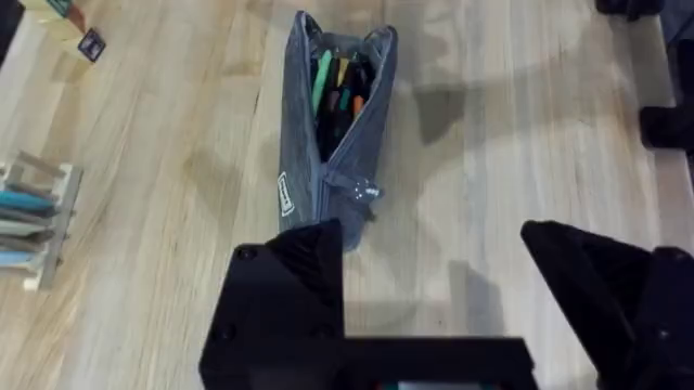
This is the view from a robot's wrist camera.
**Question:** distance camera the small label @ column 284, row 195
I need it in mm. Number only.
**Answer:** 357

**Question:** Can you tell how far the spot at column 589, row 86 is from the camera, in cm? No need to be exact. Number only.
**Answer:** 43

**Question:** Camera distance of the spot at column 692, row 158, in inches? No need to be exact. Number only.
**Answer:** 16

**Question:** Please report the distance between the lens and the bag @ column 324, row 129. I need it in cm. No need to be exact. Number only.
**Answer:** 38

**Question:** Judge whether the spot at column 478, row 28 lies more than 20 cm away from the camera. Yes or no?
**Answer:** Yes

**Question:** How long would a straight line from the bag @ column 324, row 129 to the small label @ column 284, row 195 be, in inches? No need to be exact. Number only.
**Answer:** 3

